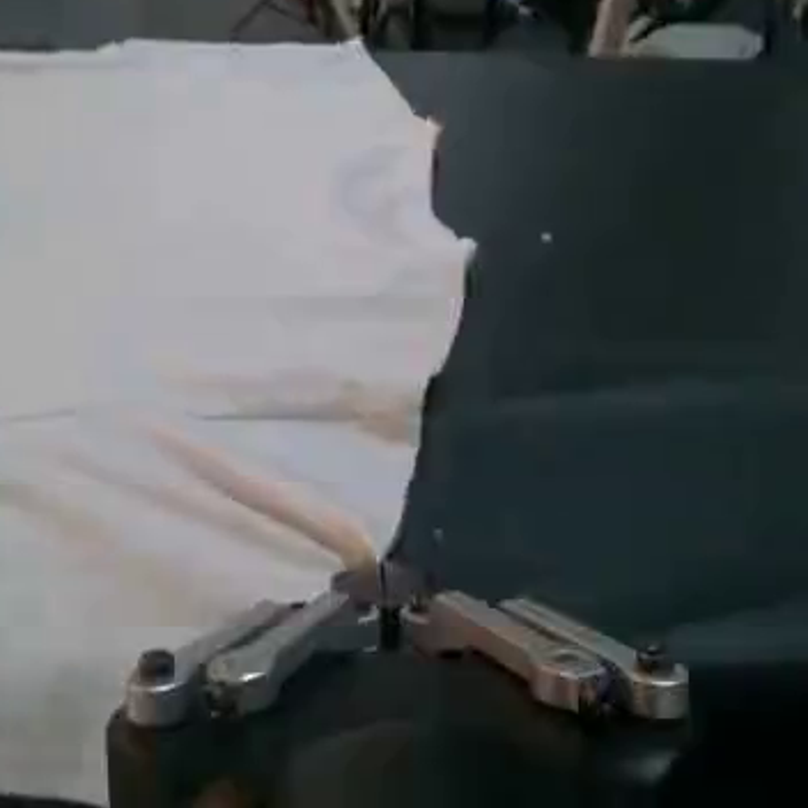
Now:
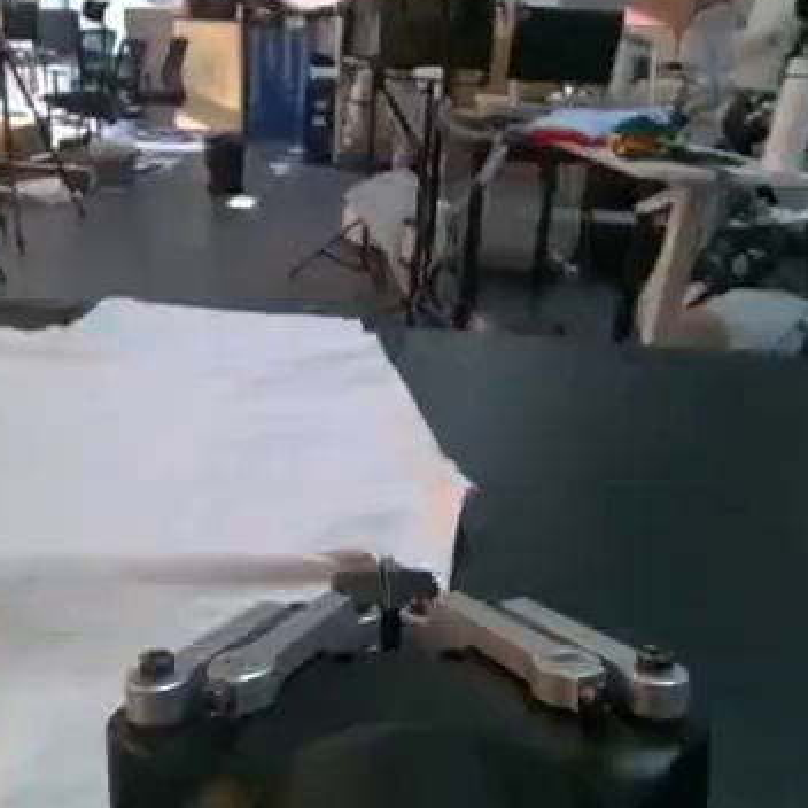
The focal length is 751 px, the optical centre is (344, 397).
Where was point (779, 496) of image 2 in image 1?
[637, 149]
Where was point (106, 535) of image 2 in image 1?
[187, 187]
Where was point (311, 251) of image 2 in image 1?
[255, 0]
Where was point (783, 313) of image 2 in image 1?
[725, 46]
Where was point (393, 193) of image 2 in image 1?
out of view
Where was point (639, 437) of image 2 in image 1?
[547, 118]
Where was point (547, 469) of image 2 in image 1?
[480, 139]
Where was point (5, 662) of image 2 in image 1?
[153, 247]
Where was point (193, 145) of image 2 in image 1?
out of view
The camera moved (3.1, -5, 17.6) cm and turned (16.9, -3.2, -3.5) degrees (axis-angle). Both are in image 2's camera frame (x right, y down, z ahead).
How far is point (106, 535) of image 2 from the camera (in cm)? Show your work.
Match in image 1: (187, 187)
Lens distortion: small
With the camera's turn undone = (187, 187) rotated by (-16.9, 3.2, 3.5) degrees = (242, 407)
Parallax in x = 242 − 106 = 136 px
Pixels from centre = 242 − 344 = -102 px
Depth = (focal length × move right − pixels from centre × move ahead) ÷ parallax = (751 × 3.1 − (-102) × 17.6) ÷ 136 = (2328.1 − (-1795.2)) ÷ 136 = 4123.3 ÷ 136 = 30.3 cm
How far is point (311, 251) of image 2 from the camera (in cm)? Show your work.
Match in image 1: (255, 0)
Lens distortion: small
With the camera's turn undone = (255, 0) rotated by (-16.9, 3.2, 3.5) degrees = (320, 250)
Parallax in x = 320 − 311 = 9 px, too small to triangulate
Estimated depth ≈ 391.8 cm
